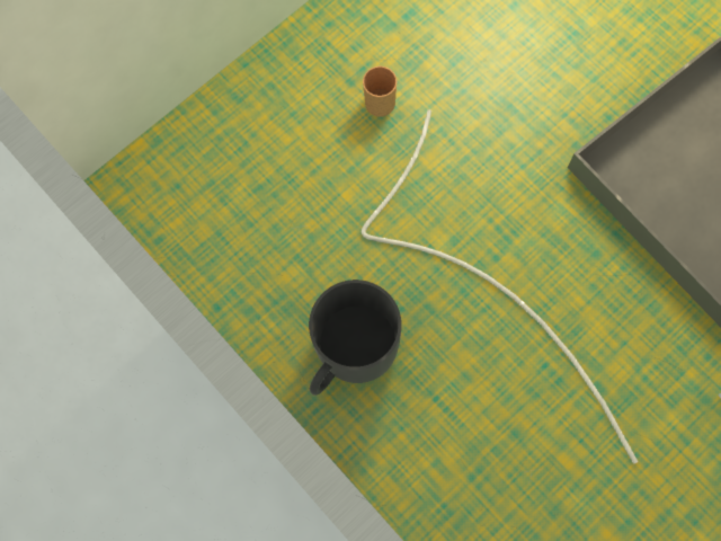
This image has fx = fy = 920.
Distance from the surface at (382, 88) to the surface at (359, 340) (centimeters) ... 32.3
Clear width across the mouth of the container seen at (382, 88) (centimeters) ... 3.8
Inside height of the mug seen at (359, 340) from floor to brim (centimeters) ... 9.0
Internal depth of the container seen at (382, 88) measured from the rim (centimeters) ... 5.2
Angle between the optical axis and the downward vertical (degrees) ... 17
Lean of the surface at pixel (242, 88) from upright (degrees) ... 90
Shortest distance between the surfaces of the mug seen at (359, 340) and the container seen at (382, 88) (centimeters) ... 23.8
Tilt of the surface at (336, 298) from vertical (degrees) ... 1
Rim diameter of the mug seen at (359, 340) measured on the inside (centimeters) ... 9.1
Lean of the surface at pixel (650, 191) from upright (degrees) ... 90
